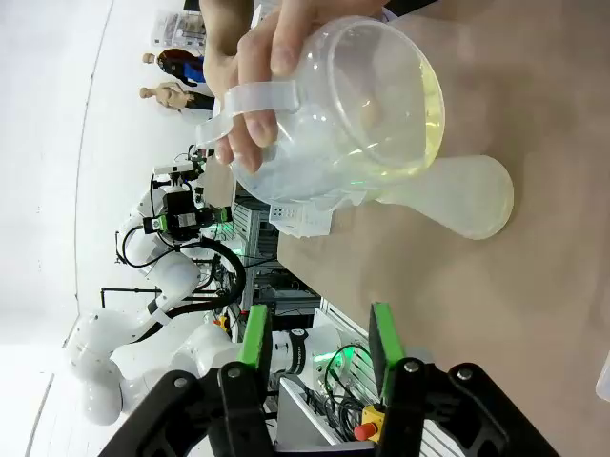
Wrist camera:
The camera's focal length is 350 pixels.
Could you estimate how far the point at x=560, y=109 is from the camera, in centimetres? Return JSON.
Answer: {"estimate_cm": 29.1}
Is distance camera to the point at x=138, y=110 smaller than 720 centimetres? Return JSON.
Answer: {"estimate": true}
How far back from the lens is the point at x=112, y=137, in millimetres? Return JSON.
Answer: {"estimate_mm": 3970}
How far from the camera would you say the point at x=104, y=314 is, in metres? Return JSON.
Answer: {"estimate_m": 0.660}
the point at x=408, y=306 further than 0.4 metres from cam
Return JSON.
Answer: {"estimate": true}
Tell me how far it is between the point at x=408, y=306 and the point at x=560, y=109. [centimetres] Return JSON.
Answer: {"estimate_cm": 35.6}
